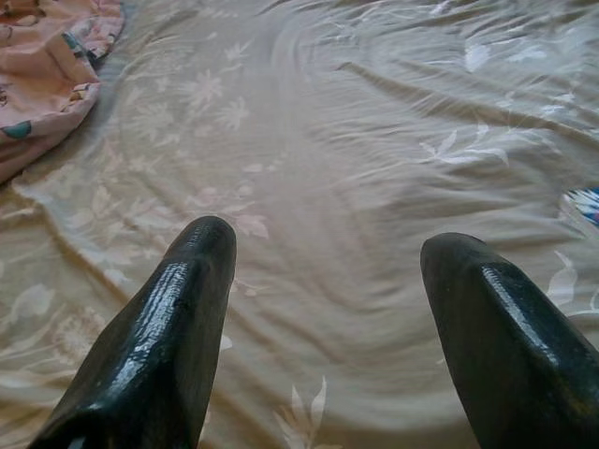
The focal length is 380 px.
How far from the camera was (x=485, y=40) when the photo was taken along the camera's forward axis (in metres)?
0.554

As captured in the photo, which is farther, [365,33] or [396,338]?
[365,33]

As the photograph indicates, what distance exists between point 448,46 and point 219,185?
0.403m

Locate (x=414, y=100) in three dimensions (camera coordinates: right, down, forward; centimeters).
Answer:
(14.9, -16.3, 49.0)

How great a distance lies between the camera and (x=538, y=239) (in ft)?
1.122

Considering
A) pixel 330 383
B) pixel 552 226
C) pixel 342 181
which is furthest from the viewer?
pixel 342 181

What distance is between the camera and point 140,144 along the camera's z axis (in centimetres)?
53.0

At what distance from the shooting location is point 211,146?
1.657ft

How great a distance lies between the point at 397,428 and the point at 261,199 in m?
0.263

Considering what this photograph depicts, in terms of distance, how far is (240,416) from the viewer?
0.978ft

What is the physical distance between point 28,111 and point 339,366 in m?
0.609

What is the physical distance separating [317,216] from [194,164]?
0.628 feet

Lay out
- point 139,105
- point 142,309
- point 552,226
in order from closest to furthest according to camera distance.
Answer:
point 142,309 → point 552,226 → point 139,105

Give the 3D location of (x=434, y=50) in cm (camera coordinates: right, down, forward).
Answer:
(20.0, -25.9, 55.6)

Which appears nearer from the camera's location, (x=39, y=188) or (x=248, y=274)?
(x=248, y=274)

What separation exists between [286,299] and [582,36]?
54.5 centimetres

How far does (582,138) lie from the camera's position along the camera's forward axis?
39.4cm

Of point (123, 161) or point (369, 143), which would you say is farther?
point (123, 161)

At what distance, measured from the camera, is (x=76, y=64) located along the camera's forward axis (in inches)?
23.67

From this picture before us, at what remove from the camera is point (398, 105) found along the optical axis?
1.609 ft

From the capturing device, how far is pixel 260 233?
40.2 cm

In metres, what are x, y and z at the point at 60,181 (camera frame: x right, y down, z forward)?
(-0.322, -0.059, 0.504)

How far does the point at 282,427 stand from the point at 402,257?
0.590ft
